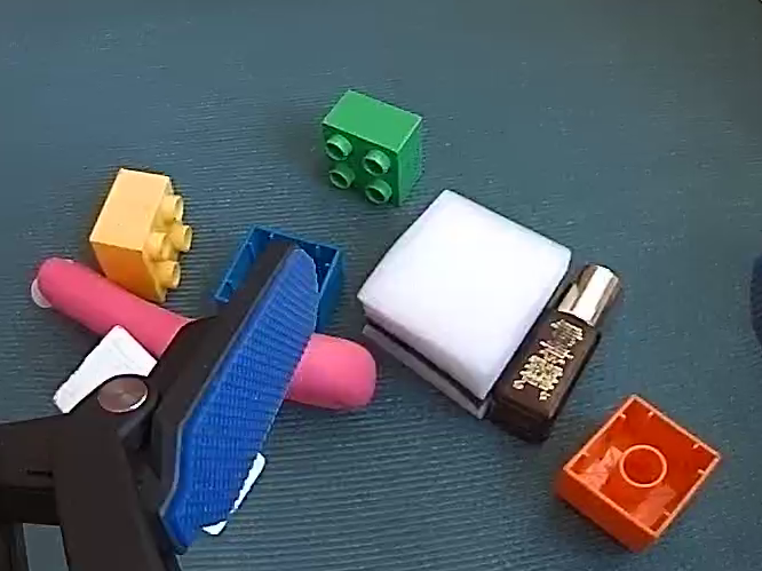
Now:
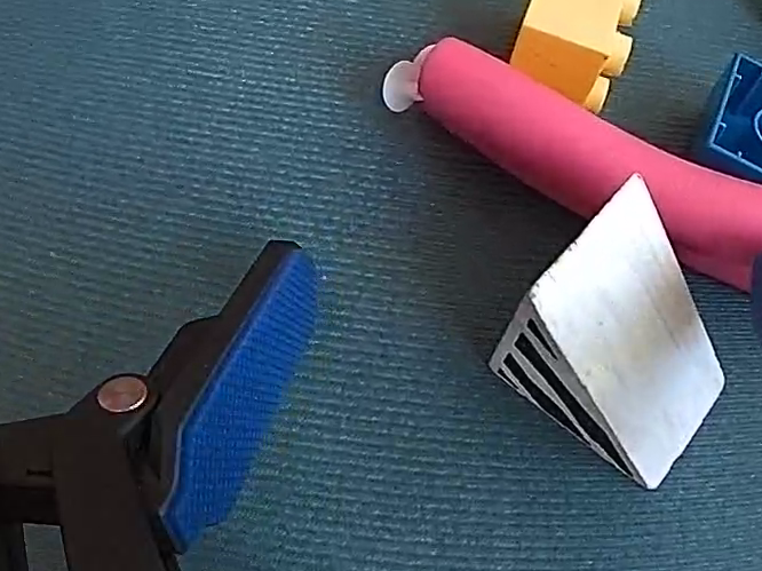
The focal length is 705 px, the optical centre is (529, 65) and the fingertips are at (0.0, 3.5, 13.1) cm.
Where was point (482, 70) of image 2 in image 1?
[63, 276]
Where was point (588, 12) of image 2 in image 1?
[132, 222]
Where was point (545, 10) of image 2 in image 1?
[103, 228]
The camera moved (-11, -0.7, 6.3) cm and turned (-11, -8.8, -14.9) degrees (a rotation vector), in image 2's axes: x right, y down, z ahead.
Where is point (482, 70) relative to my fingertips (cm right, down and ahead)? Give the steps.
In image 1: (63, 276)
Lens distortion: too large to triangulate
Depth by eye ≈ 13.6 cm
Right of the camera = (x - centre x) * depth / focal length = (482 - 529) * 13.6 / 705 = -0.9 cm
Down from the camera = (y - centre y) * depth / focal length = (70 - 65) * 13.6 / 705 = 0.1 cm
Offset = (right, down, depth) - fingertips = (-0.9, 0.1, 13.6) - (0.0, 3.5, 13.1) = (-0.9, -3.4, 0.5) cm
Between the fingers? no
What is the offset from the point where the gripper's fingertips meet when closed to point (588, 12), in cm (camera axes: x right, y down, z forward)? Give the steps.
In image 1: (132, 222)
Lens distortion: too large to triangulate
Depth by eye ≈ 14.8 cm
Right of the camera = (x - centre x) * depth / focal length = (588 - 529) * 14.8 / 705 = 1.2 cm
Down from the camera = (y - centre y) * depth / focal length = (12 - 65) * 14.8 / 705 = -1.1 cm
Offset = (right, down, depth) - fingertips = (1.2, -1.1, 14.8) - (0.0, 3.5, 13.1) = (1.2, -4.6, 1.7) cm
Between the fingers? no
